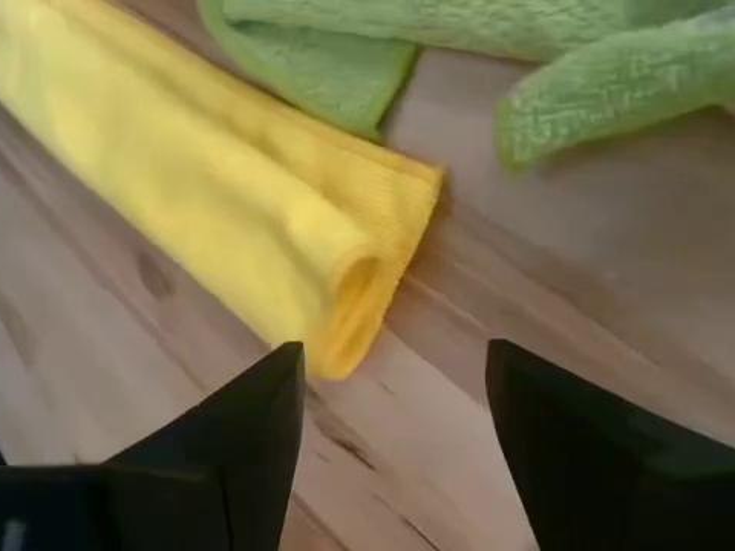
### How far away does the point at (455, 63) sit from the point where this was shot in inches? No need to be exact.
6

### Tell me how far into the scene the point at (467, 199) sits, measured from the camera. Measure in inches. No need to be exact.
6

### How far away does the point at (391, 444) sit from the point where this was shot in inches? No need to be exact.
7

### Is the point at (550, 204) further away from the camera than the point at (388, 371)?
no

